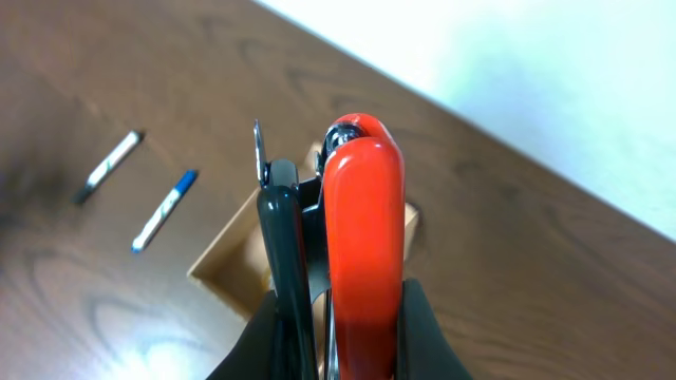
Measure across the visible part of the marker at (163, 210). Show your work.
True size ~ 14.6 cm
Opposite edges: (133, 251), (195, 170)
Size in the image = sqrt((195 - 133)**2 + (251 - 170)**2) = 102 px
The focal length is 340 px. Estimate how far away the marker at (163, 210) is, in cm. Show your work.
Distance = focal length * true size / size in the image = 340 * 14.6 / 102 = 48.7 cm
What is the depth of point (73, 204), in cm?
51.0
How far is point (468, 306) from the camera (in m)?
0.52
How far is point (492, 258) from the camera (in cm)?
54.1
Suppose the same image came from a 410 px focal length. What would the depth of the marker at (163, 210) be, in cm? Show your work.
Distance = focal length * true size / size in the image = 410 * 14.6 / 102 = 58.7 cm
